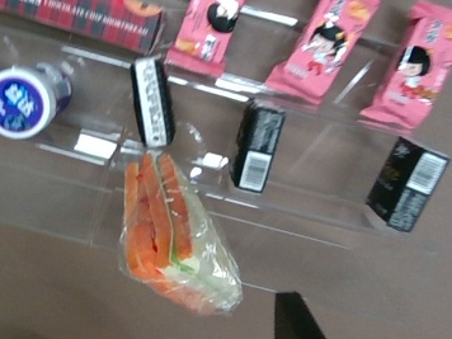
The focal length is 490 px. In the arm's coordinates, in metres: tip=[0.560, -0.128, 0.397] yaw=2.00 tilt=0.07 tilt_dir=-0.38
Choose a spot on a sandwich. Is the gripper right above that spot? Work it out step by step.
Sandwich: pixel (175, 240)
Spot straight below the gripper: (172, 138)
Offset right in the picture ≈ 0.006 m
Offset up in the picture ≈ -0.045 m
Picture right, in the arm's axes = (cos(yaw), sin(yaw)) = (cos(2.00), sin(2.00)) = (-0.416, 0.909)
Picture up, in the arm's axes = (-sin(yaw), cos(yaw)) = (-0.909, -0.416)
Move = offset right * picture right + offset up * picture up = 0.006 * (-0.416, 0.909) + (-0.045) * (-0.909, -0.416) = (0.038, 0.024) m
Target = tip + move = (0.560, -0.128) + (0.038, 0.024) = (0.598, -0.104) m
Distance to move = sqrt(0.038^2 + 0.024^2) = 0.045 m
Lined up (within 0.02 m)? 0.045 >= 0.02, so no
